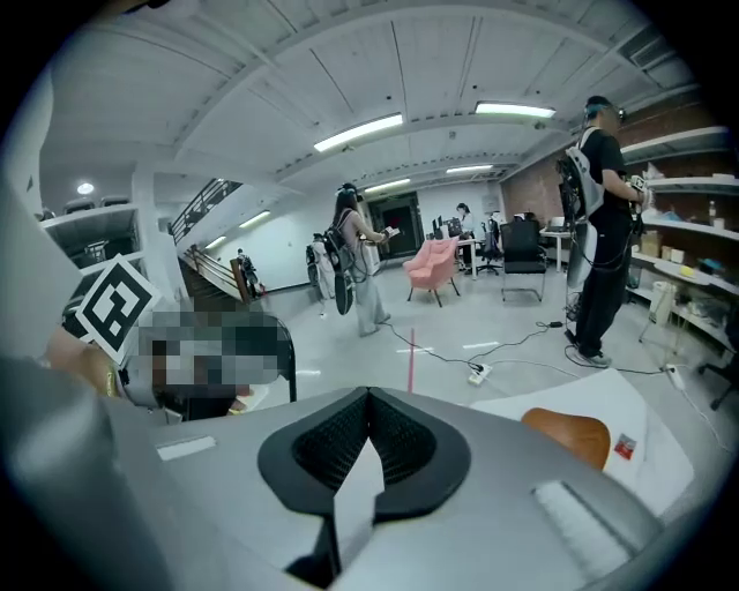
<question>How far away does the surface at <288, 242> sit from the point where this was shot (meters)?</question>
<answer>Roughly 4.520 m.</answer>
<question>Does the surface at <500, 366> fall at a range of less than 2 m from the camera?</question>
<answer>Yes.</answer>
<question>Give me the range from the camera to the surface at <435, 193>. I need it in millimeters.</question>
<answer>Roughly 4917 mm.</answer>
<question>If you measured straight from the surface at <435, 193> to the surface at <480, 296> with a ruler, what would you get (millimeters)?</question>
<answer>Roughly 4372 mm.</answer>
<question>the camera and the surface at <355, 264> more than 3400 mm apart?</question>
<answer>No.</answer>
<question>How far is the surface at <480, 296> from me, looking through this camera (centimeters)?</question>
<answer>Roughly 223.9 cm.</answer>
